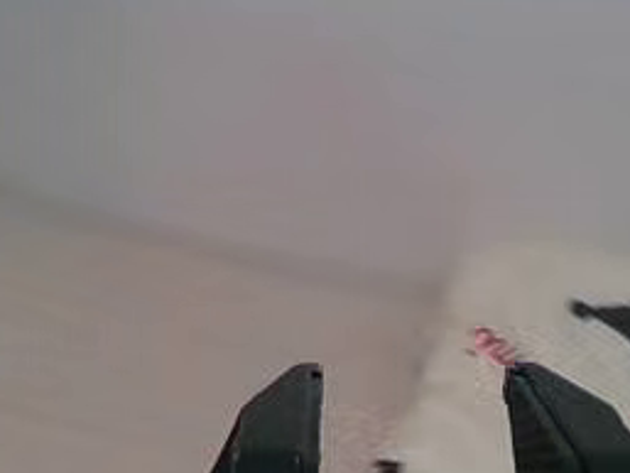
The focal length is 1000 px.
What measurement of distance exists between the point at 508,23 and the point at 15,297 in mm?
486

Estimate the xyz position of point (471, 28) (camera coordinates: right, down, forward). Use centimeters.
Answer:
(13.6, -18.0, 87.0)

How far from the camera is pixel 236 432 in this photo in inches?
3.67

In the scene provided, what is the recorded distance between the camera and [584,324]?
783mm

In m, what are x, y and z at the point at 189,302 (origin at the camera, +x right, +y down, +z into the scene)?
(-0.111, 0.059, 0.883)

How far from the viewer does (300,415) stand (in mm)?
94

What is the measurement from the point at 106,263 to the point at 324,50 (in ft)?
0.92

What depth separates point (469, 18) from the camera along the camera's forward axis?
2.849ft

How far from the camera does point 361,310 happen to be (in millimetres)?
910

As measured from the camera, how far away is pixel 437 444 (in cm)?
66.5

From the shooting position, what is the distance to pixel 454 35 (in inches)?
34.44

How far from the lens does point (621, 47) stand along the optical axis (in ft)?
2.79

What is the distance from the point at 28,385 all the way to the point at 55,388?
21 millimetres

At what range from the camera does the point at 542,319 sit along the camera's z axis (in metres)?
0.78

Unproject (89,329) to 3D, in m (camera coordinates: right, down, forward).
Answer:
(-0.189, 0.078, 0.833)

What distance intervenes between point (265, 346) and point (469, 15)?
0.33 meters
